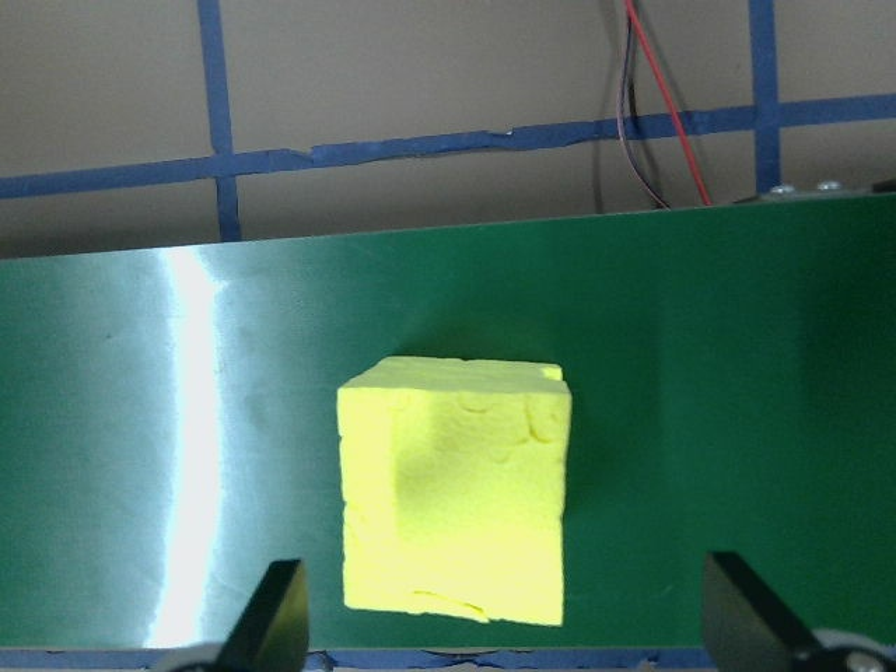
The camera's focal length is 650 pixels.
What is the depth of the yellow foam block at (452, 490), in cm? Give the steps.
Physical span ≈ 6.3 cm
Edges: (340, 486), (564, 494)
Span in the image = √((564 − 340)² + (494 − 486)²) = 224 px
Distance from the camera = focal length × physical span / span in the image = 650 × 6.3 / 224 = 18.3 cm
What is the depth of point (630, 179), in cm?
27.9
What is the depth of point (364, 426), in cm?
18.1
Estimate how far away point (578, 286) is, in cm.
21.7
